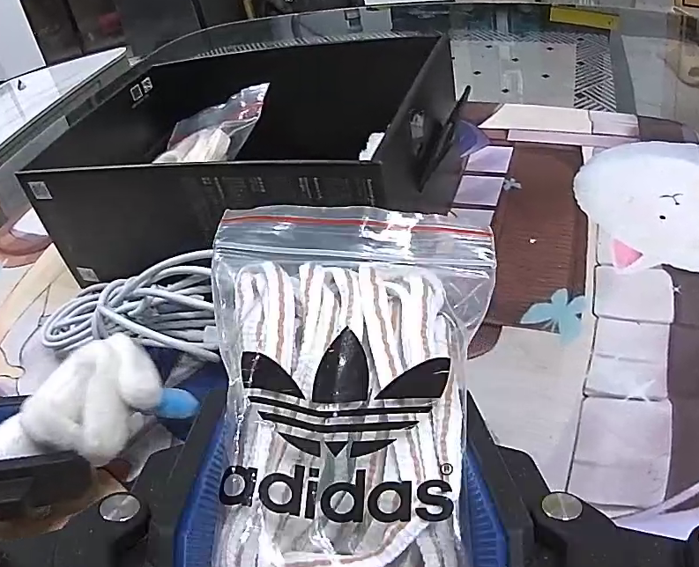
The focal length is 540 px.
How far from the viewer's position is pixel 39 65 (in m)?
2.80

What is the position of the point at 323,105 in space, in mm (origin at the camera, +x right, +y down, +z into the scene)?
(-13, -94, 276)

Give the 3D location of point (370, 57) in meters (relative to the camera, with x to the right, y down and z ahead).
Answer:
(0.011, -0.110, 0.249)

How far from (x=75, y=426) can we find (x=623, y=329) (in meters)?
0.19

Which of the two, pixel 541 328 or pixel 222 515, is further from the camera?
pixel 541 328

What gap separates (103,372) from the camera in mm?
155

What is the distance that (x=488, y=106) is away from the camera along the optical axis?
1.083 feet

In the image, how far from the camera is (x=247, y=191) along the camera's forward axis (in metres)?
0.17

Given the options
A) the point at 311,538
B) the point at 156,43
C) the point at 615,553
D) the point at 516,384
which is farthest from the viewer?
the point at 156,43

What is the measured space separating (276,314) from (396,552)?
6.2 centimetres

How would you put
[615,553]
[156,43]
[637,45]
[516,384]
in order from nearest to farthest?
[615,553] → [516,384] → [637,45] → [156,43]

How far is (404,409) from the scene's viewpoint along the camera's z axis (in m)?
0.11

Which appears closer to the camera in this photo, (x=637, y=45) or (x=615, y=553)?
(x=615, y=553)

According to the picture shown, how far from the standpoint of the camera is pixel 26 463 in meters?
0.14

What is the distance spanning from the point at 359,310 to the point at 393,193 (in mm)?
56

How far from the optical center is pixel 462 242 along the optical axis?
0.469 feet

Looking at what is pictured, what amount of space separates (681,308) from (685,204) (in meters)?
0.07

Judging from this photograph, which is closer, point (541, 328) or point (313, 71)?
point (541, 328)

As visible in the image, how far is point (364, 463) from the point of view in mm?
101

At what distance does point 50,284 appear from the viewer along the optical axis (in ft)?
0.89

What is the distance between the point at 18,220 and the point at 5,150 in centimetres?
65.0

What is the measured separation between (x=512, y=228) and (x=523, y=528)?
0.18 metres

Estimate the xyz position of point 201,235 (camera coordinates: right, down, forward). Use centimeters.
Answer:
(-5.5, -1.8, 19.7)
